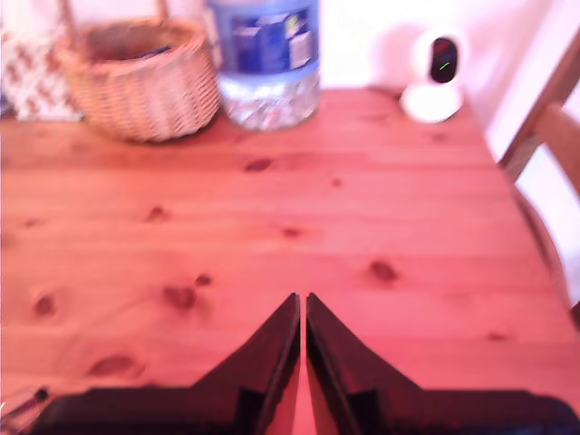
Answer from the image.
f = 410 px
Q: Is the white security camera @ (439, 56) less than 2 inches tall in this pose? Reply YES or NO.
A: NO
